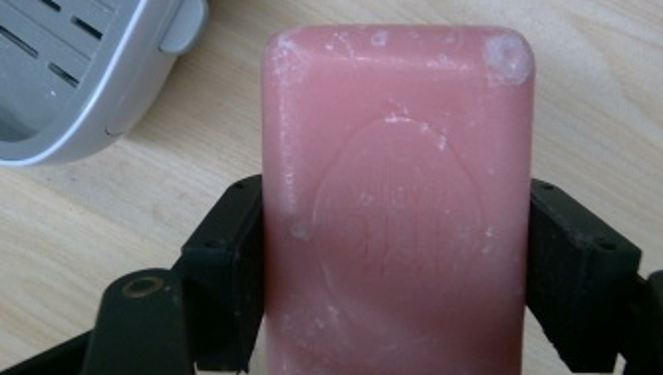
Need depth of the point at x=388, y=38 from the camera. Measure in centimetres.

7.6 centimeters.

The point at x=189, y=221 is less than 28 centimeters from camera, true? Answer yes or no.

Yes.

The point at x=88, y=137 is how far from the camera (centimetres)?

12.7 centimeters.

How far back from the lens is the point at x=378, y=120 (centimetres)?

7.7 centimeters.

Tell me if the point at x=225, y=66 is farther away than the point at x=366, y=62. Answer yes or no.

Yes.

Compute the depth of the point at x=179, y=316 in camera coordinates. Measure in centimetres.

6.3 centimeters.

